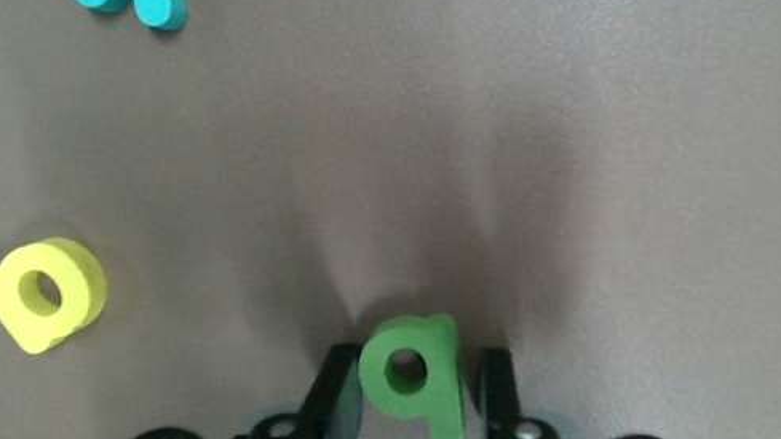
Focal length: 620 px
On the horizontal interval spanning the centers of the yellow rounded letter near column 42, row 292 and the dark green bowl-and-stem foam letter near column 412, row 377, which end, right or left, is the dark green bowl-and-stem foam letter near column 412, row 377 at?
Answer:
right
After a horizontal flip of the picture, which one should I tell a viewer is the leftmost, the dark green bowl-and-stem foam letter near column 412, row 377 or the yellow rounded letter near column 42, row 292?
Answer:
the dark green bowl-and-stem foam letter
